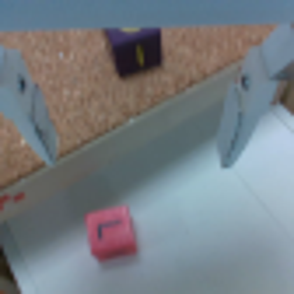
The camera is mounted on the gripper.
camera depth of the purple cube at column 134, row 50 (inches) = 9.9
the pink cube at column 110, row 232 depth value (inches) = 11.6
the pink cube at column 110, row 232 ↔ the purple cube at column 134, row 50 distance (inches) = 5.6
